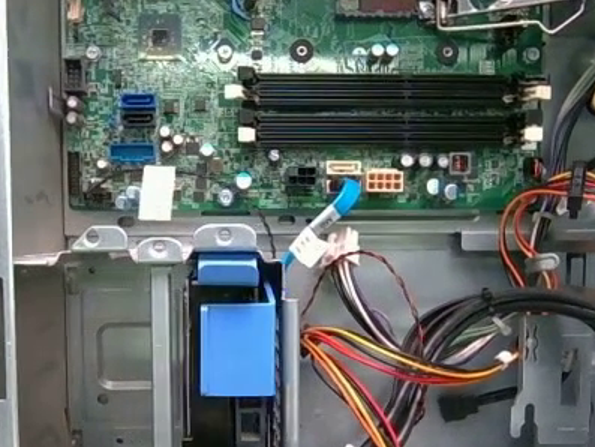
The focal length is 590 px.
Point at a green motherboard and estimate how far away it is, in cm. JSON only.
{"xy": [290, 2], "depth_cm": 30.0}
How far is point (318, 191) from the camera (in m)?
0.305
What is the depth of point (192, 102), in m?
0.301
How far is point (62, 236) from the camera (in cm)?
30.5
